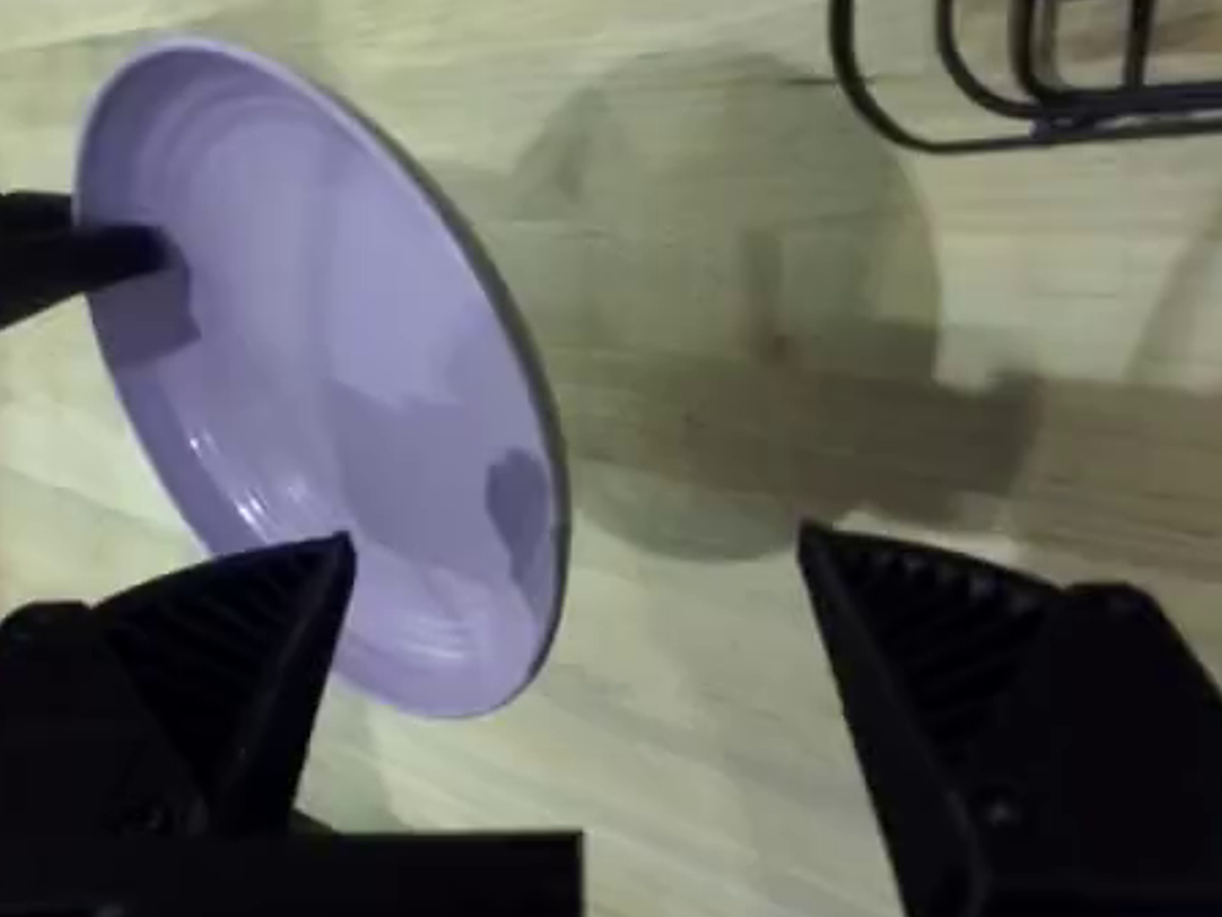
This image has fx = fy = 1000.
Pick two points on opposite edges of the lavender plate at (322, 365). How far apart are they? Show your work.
Actual size ≈ 16.4 cm
Edges: (126, 65), (526, 684)
Size in pixels = √((526 − 126)² + (684 − 65)²) = 737 px
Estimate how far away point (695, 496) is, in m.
0.368
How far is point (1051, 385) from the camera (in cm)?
28.8
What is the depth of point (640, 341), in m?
0.369
